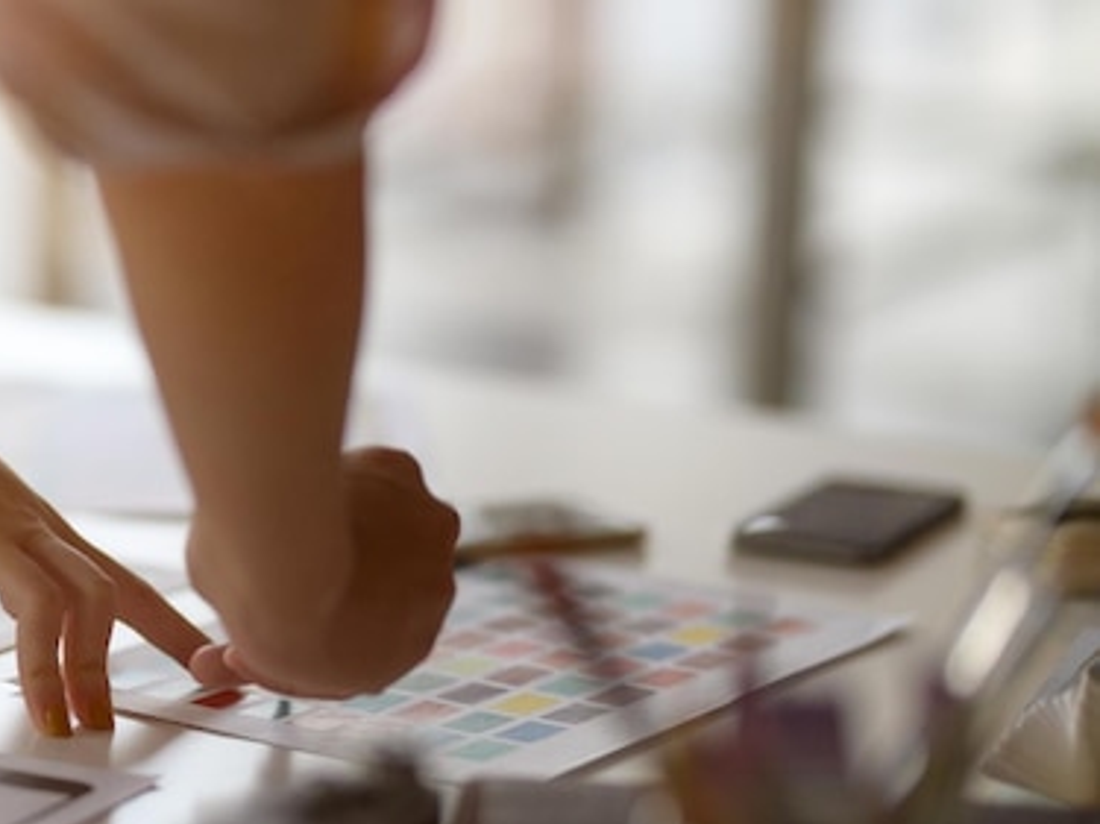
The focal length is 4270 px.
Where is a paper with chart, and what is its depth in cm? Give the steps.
Pixel: (529, 675)
Opposite edges: (124, 711), (899, 628)
Apparent size = sqrt((899 - 124)^2 + (711 - 628)^2) = 779 px
Real size: about 28.5 cm
Depth = focal length * real size / apparent size = 4270 * 28.5 / 779 = 156.2 cm
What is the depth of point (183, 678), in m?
1.558
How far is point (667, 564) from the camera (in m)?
1.747
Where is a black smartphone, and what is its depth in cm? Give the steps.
Pixel: (849, 520)
Opposite edges: (734, 538), (963, 505)
Apparent size = sqrt((963 - 734)^2 + (538 - 505)^2) = 231 px
Real size: about 9.7 cm
Depth = focal length * real size / apparent size = 4270 * 9.7 / 231 = 179.3 cm
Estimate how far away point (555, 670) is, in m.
1.580
